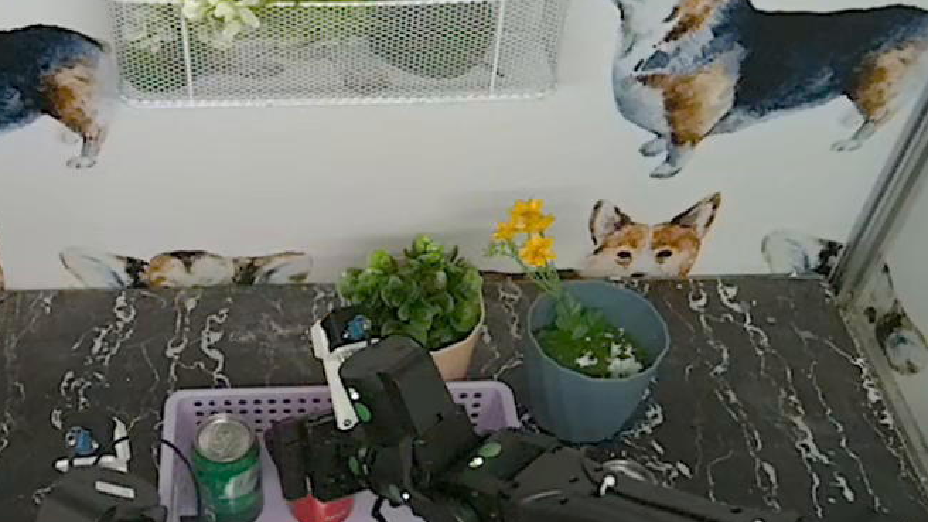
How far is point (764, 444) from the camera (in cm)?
110.1
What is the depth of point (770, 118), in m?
1.118
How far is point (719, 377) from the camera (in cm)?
116.4
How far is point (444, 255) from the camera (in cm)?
106.4
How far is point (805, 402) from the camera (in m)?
1.140
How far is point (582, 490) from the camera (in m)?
0.639
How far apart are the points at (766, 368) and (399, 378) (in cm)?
64.3
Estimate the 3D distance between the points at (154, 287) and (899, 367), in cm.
86.6
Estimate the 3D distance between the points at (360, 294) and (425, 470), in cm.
35.2
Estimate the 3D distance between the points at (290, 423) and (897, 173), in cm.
76.6
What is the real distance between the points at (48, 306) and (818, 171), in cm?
88.0
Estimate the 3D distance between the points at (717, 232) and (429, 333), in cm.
42.6
